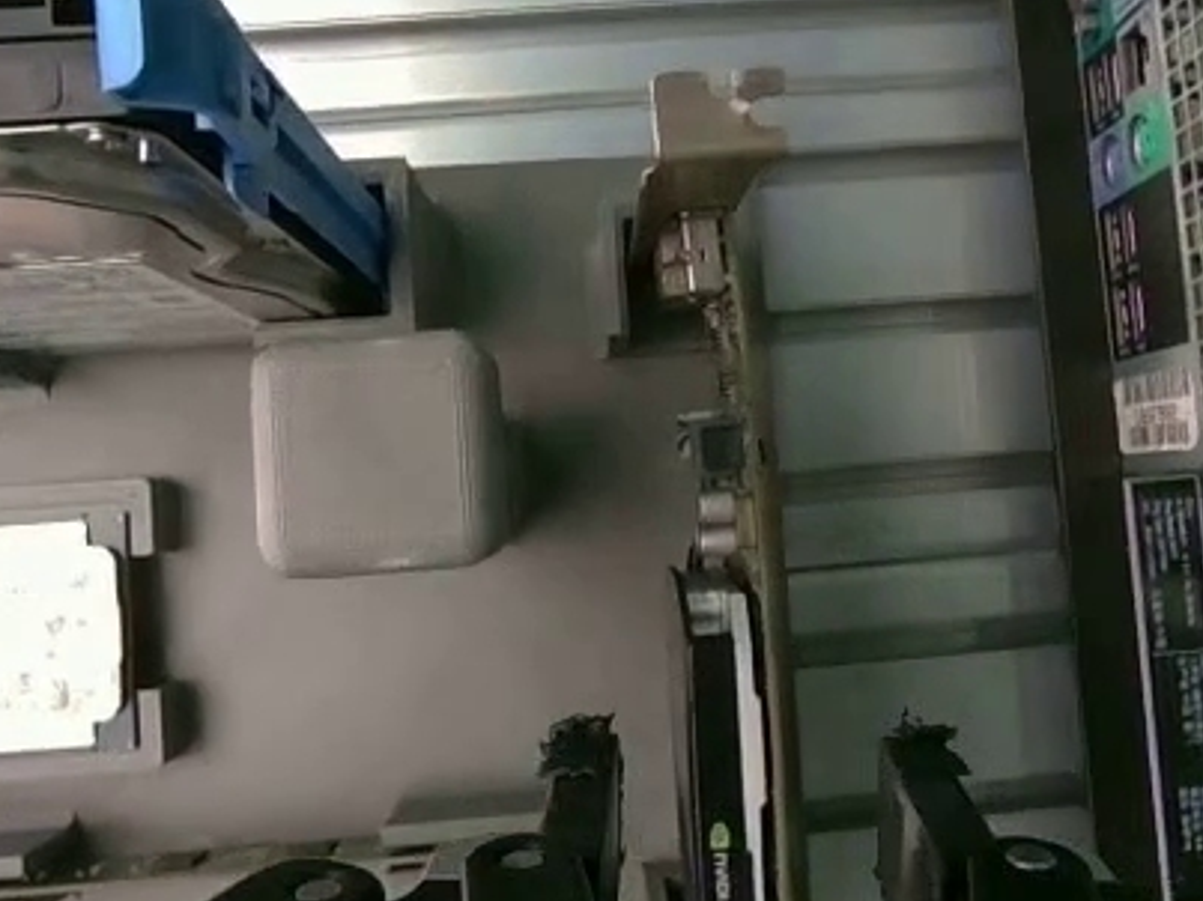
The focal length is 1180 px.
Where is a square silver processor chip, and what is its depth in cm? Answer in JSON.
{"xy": [22, 619], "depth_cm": 25.5}
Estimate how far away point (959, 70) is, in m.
0.297
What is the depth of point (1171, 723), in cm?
27.3
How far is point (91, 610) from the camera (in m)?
0.256
